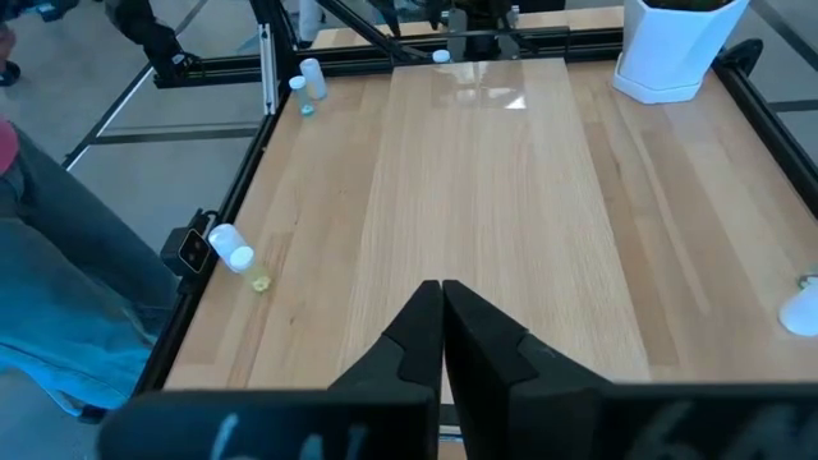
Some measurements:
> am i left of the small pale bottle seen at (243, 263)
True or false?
false
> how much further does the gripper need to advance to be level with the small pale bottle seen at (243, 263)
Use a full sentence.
The axial distance from the jaws to the small pale bottle seen at (243, 263) is 31.6 cm.
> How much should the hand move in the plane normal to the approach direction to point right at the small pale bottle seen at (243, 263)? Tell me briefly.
Shift 19.2 cm left and 14.0 cm down.
